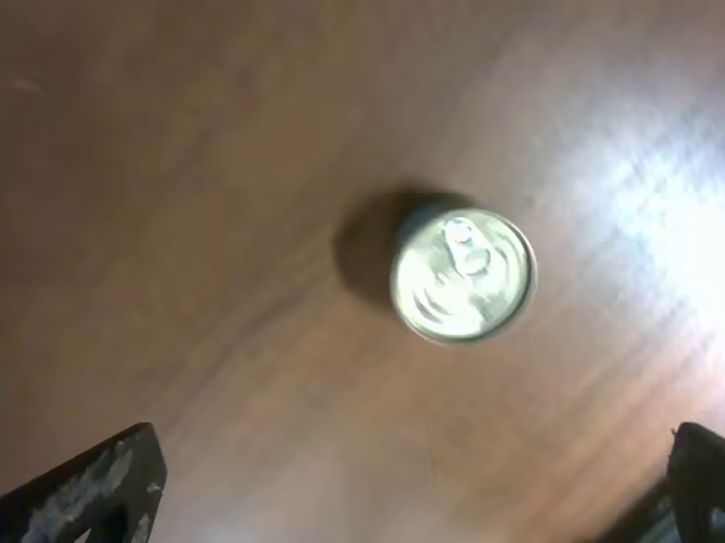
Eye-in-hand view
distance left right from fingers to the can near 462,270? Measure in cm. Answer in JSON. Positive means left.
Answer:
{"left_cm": -2.1}
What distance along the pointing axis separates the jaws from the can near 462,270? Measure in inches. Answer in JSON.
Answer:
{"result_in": 6.3}
